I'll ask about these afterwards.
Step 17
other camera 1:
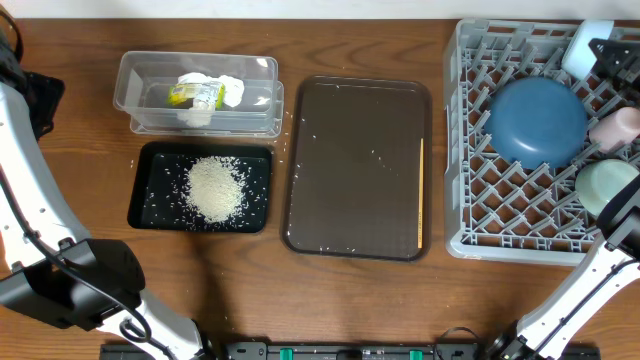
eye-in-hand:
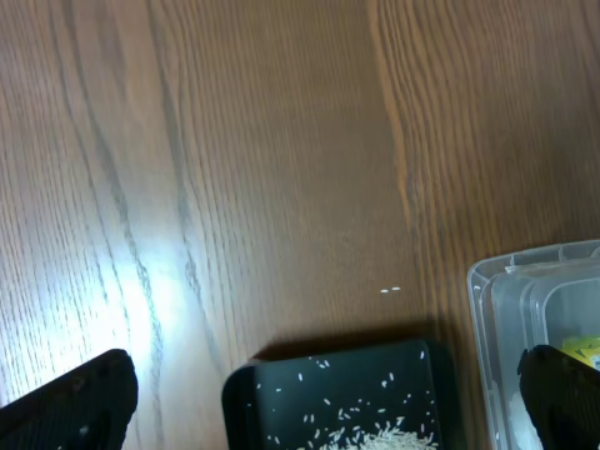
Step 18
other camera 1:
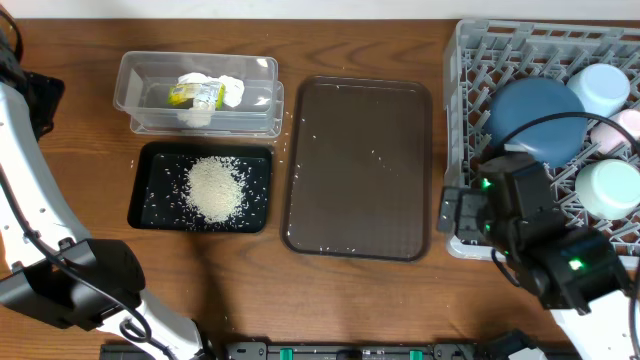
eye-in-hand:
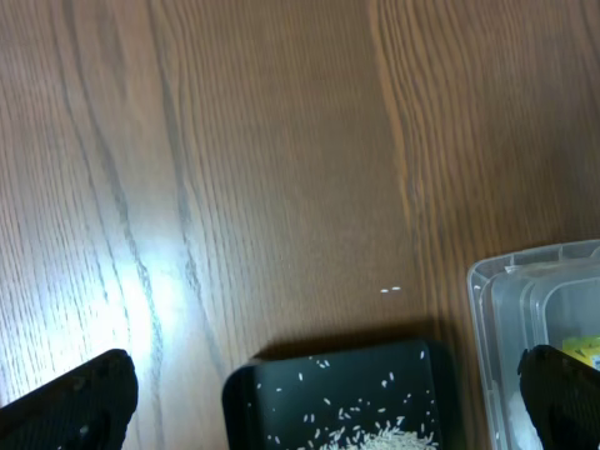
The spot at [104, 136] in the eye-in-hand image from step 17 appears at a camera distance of 0.37 meters.
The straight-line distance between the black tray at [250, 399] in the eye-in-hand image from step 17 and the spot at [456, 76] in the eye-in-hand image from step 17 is 0.34 meters.
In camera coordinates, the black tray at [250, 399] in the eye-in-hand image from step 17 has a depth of 0.36 meters.
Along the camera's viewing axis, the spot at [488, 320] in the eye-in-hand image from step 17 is 0.36 meters out.
